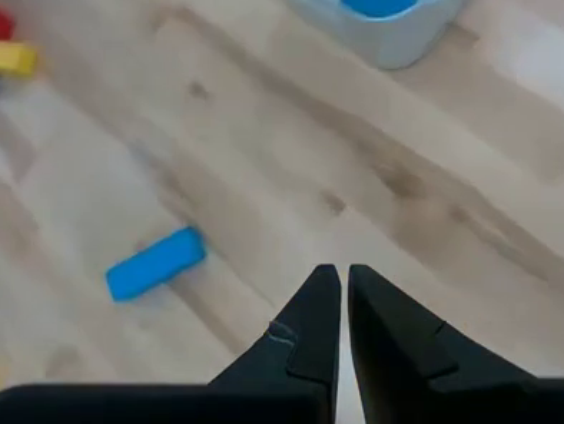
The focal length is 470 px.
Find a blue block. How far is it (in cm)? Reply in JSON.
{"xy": [152, 268], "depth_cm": 33.5}
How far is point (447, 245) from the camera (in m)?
0.30
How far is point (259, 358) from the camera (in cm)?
6.4
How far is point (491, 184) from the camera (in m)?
0.30
